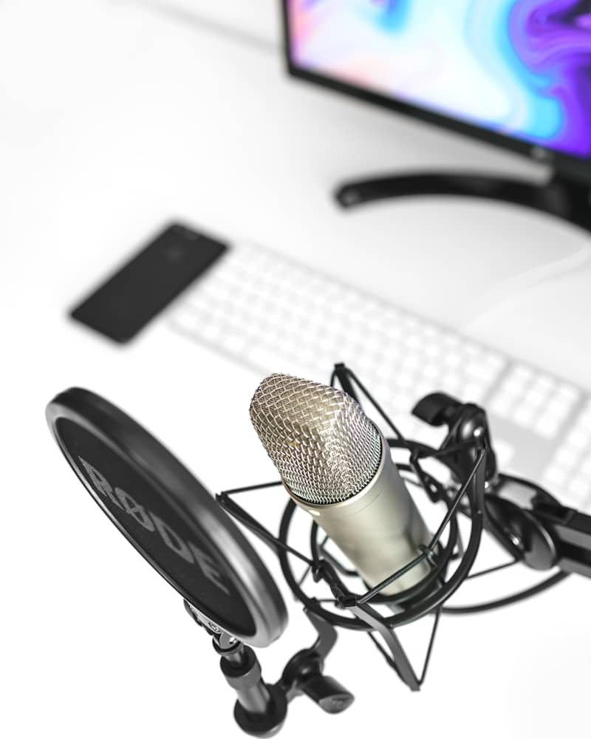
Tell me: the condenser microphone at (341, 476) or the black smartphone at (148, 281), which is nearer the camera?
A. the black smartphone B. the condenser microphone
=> B
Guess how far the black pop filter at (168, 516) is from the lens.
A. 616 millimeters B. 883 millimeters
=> A
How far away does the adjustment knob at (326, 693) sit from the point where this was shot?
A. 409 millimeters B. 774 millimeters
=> B
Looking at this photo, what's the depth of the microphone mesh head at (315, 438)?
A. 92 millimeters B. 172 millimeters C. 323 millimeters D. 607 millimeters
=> D
